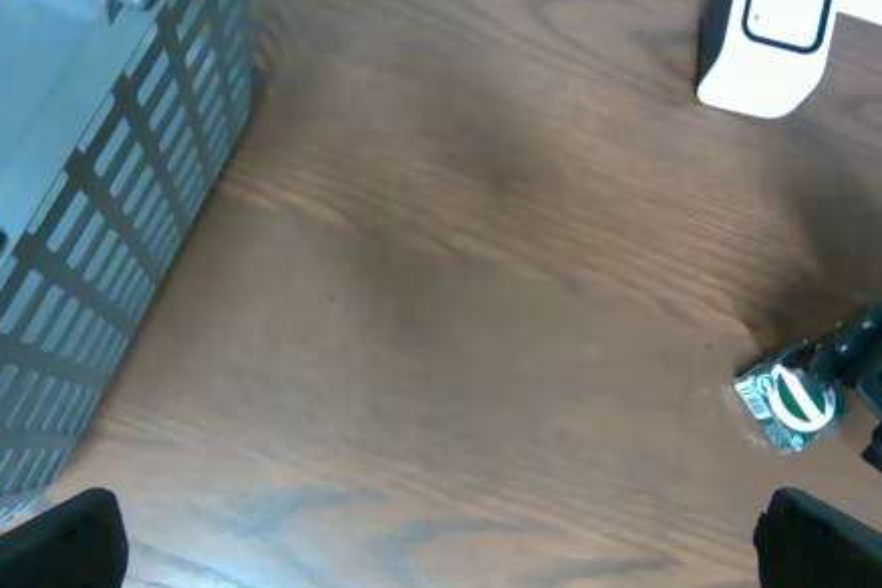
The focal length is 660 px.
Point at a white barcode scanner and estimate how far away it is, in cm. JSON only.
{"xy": [768, 23], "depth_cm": 52.8}
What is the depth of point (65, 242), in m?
0.279
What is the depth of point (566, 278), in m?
0.523
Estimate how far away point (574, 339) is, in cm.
51.0
